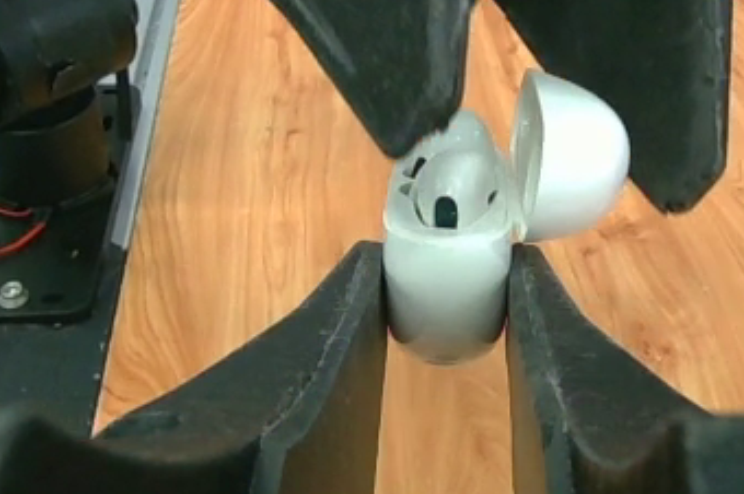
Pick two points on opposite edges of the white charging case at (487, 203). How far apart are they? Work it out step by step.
Real span ≈ 4.7 cm
Opposite edges: (389, 315), (586, 92)
Span in pixels = √((586 - 389)² + (315 - 92)²) = 298 px
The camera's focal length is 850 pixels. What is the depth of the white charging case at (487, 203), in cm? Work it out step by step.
Distance = focal length · real span / span in pixels = 850 · 4.7 / 298 = 13.4 cm
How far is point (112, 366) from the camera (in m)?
0.402
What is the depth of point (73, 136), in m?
0.442
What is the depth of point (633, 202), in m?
0.543
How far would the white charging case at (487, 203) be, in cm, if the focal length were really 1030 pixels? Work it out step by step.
Distance = focal length · real span / span in pixels = 1030 · 4.7 / 298 = 16.2 cm
